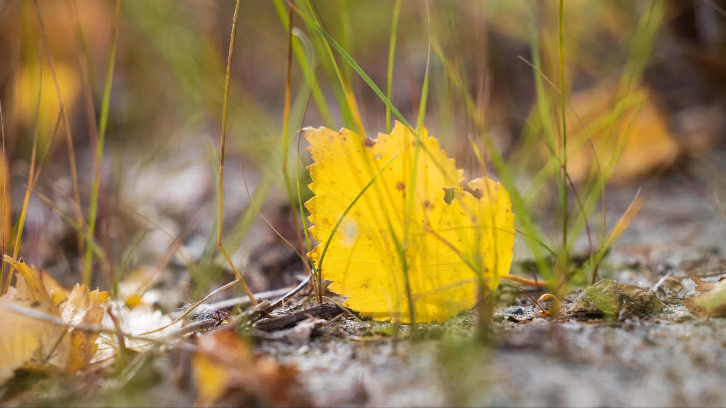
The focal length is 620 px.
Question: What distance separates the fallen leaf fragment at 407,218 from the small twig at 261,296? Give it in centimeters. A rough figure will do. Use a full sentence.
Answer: The actual distance between the fallen leaf fragment at 407,218 and the small twig at 261,296 is close to 4cm.

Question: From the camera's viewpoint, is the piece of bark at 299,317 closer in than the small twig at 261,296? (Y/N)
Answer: Y.

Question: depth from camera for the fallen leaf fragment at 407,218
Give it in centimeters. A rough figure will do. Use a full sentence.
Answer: The estimated depth of the fallen leaf fragment at 407,218 from the camera is 10cm.

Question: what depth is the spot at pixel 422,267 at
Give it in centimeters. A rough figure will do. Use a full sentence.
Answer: The estimated depth of the spot at pixel 422,267 from the camera is 11cm.

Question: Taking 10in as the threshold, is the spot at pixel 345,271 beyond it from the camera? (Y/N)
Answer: N.

